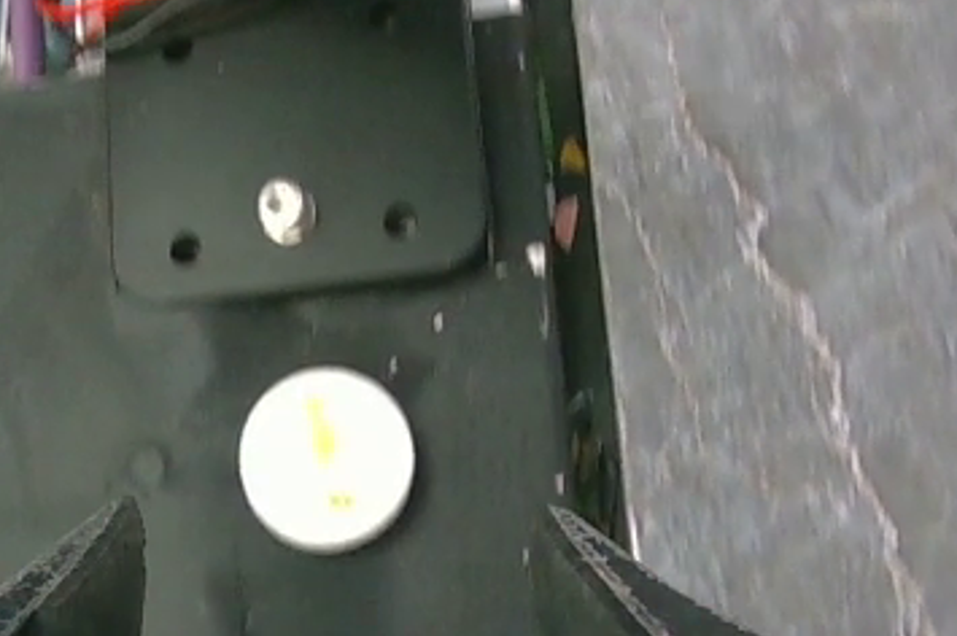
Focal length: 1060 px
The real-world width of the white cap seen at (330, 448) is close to 1.2 inches.
